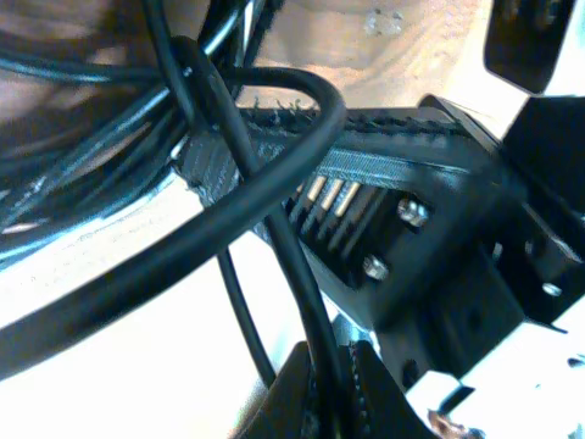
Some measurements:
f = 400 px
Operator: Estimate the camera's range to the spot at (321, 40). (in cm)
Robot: I'd say 21 centimeters.
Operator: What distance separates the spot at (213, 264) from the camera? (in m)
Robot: 0.21 meters or so.
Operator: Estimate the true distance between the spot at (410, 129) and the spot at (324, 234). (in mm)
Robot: About 38 millimeters apart.
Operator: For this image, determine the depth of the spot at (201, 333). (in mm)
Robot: It's 238 millimeters away.
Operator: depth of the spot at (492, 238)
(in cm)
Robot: Approximately 10 centimeters.
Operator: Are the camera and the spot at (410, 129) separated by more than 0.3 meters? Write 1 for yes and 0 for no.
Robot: 0
